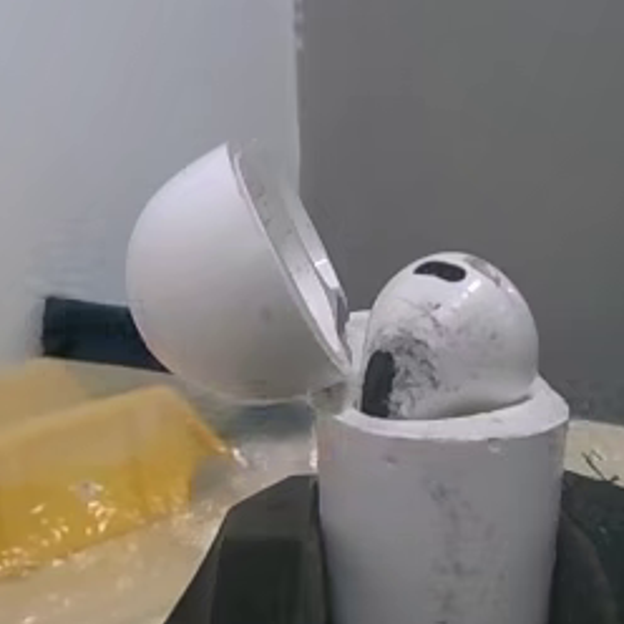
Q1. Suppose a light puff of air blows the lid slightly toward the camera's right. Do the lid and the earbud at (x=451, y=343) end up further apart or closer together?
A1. closer together

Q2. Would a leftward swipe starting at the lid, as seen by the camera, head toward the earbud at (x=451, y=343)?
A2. no

